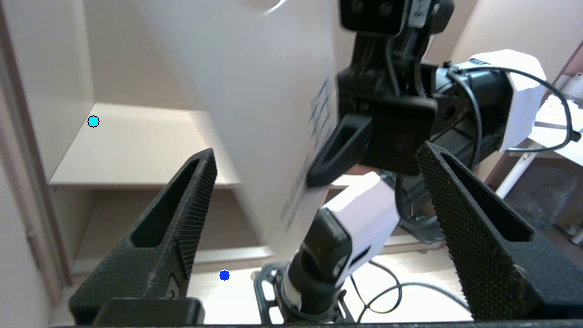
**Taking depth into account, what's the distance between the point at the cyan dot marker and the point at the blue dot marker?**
0.613 m.

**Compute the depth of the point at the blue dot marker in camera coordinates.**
0.966 m.

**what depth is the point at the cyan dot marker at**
0.857 m.

